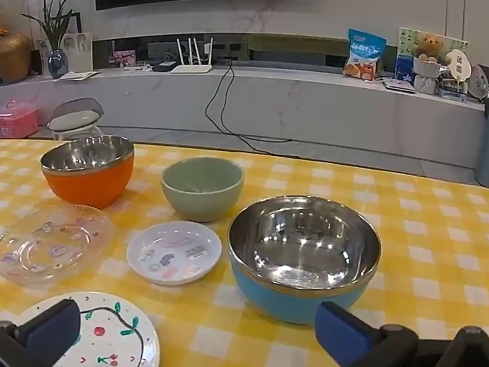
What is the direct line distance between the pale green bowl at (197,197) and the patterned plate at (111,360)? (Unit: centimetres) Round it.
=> About 19 cm apart.
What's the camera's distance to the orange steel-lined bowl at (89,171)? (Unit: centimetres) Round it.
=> I'd estimate 40 cm.
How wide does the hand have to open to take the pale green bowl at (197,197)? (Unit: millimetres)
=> 85 mm or so.
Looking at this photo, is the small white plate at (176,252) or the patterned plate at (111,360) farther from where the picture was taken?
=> It would be the small white plate.
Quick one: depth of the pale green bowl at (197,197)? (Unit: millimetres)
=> 380 mm from the camera.
